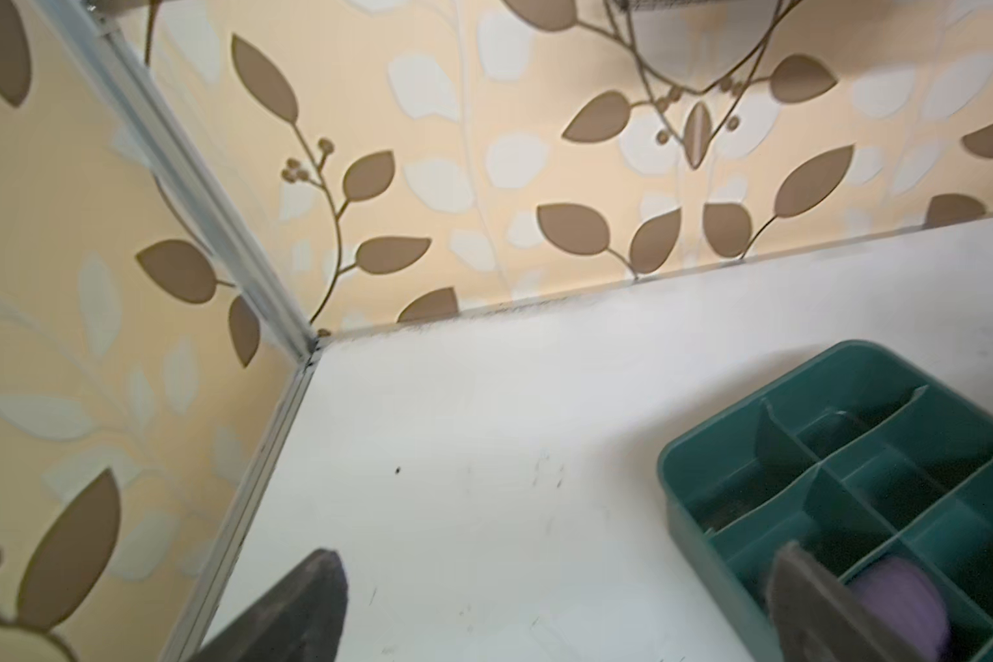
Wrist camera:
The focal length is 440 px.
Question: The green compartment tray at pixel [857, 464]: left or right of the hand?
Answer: right

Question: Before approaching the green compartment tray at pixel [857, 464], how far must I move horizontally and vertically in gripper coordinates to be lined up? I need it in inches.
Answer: 10.7 in right / 7.5 in down

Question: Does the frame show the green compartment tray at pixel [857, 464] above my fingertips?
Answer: yes

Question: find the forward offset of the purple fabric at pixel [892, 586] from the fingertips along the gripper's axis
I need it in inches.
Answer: 4.5 in

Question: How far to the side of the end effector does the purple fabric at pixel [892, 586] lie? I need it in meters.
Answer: 0.215 m right

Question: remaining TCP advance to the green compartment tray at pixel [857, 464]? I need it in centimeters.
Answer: 23.3 cm

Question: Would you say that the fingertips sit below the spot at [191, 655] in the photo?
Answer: no

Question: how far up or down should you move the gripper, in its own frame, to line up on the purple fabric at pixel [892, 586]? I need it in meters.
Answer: 0.175 m down

